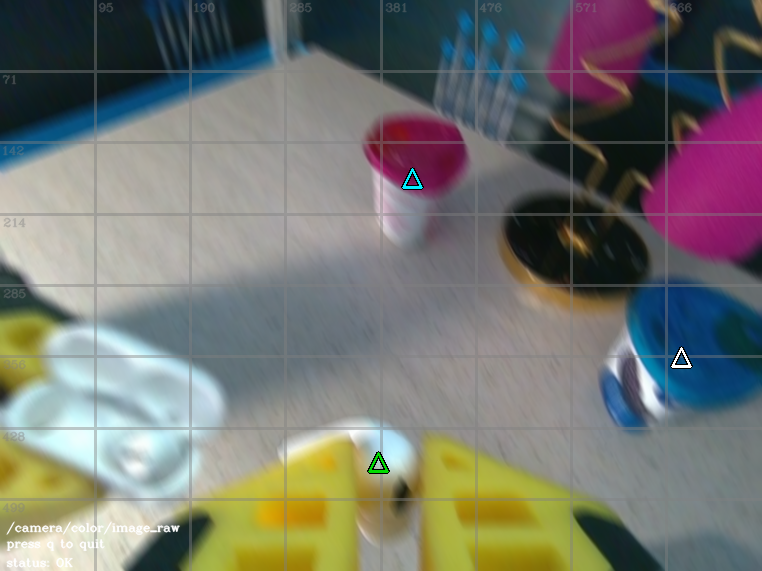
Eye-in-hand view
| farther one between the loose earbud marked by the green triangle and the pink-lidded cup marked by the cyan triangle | The pink-lidded cup. |
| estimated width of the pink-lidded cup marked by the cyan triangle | 89 millimeters. |
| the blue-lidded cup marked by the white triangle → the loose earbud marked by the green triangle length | 302 millimeters. |
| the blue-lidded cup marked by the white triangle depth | 311 millimeters. |
